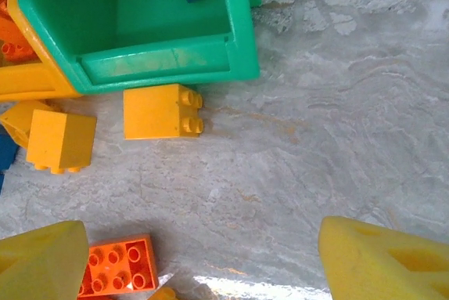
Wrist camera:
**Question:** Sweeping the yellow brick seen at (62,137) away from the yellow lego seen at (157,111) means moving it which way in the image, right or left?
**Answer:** left

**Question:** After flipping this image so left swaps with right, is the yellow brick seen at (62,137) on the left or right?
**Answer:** right

